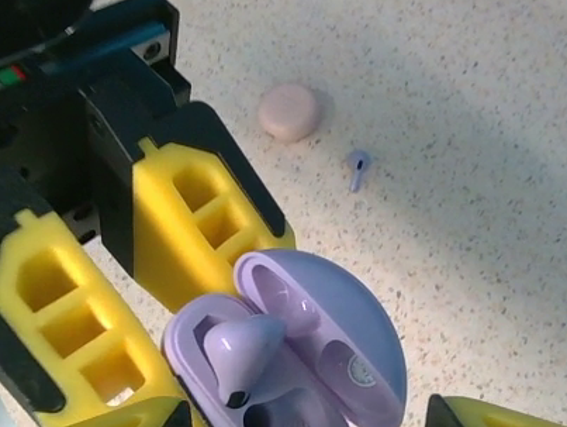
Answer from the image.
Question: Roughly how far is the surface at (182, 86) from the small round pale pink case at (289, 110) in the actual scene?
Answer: 26.8 centimeters

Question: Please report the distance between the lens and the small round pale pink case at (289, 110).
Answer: 42.7 centimeters

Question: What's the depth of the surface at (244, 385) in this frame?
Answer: 11.1 centimeters

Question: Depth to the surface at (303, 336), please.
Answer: 11.7 centimeters

